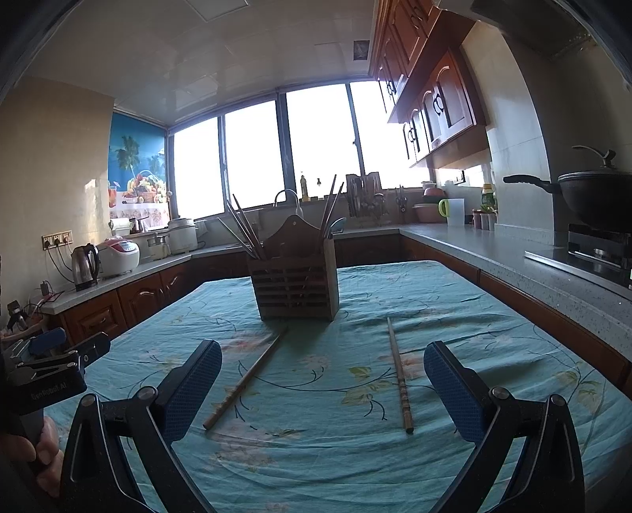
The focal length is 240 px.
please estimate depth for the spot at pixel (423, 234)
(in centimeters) 98.2
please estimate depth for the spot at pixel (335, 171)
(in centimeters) 204.6
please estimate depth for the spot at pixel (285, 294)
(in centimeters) 42.2
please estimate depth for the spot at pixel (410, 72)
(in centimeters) 92.4
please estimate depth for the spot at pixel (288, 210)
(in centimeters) 196.4
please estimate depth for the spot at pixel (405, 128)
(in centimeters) 165.6
